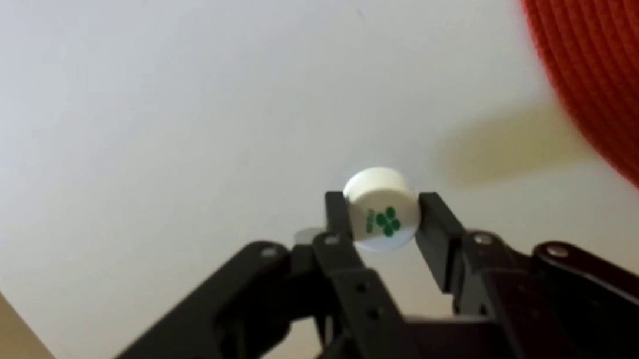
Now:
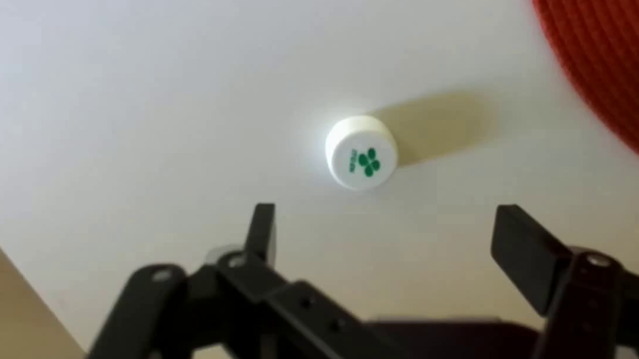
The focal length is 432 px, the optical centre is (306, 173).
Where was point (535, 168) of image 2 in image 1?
[544, 212]
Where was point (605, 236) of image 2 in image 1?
hidden
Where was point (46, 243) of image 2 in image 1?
[54, 294]
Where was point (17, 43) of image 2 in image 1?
[25, 104]
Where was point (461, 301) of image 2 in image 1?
hidden
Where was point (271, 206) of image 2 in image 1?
moved
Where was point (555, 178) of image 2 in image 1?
[566, 222]
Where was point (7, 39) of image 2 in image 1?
[15, 100]
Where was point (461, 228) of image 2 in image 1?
hidden
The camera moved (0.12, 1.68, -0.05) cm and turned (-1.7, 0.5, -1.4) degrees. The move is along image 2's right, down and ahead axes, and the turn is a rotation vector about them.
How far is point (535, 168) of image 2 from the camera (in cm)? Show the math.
In image 1: (544, 212)
Lens distortion: small
With the camera's turn undone = (544, 212) rotated by (1.7, -0.5, 1.4) degrees = (538, 205)
Shift in y = 205 − 168 = 37 px
Pixels from centre = 205 − 173 = 32 px
Depth = (focal length × move down − pixels from centre × move ahead) ÷ shift = (432 × 1.68 − 32 × (-0.05)) ÷ 37 = (725.76 − (-1.6)) ÷ 37 = 727.36 ÷ 37 = 19.7 cm
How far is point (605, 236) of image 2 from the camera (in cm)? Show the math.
In image 1: hidden, so can't triangulate
Estimated depth ≈ 21.0 cm
